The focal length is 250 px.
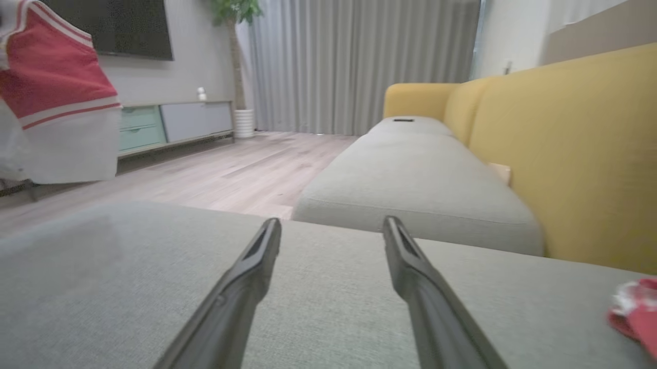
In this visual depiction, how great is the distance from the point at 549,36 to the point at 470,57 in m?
2.061

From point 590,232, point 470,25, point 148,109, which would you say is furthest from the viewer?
point 470,25

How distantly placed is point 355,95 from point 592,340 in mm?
3747

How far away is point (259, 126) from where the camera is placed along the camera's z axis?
4114 mm

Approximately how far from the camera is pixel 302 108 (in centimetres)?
383.0

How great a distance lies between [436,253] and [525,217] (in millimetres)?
344

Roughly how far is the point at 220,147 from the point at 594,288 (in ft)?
10.081

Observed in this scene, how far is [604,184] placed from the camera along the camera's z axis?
40.3 cm

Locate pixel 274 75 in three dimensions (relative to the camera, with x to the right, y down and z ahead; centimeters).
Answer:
(-81.1, -193.7, 374.6)

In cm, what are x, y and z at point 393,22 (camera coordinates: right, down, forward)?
(81.0, -227.3, 308.6)

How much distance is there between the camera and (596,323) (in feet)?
0.698

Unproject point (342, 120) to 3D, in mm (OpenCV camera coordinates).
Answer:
(197, -1255, 3740)

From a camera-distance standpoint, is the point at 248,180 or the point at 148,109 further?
the point at 148,109

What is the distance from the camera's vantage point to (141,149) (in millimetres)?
2004

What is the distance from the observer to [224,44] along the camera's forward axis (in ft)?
10.441

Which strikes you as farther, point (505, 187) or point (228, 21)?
point (228, 21)

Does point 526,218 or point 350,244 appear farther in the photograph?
point 526,218

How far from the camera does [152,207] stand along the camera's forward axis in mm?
463

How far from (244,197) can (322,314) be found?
1.376 metres

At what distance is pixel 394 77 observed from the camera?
3.333 meters

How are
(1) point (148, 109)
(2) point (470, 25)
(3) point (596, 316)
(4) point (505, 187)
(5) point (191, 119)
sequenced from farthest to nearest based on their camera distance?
(2) point (470, 25)
(5) point (191, 119)
(1) point (148, 109)
(4) point (505, 187)
(3) point (596, 316)

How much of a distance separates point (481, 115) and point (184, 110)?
240.1 cm

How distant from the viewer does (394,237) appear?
0.093 metres
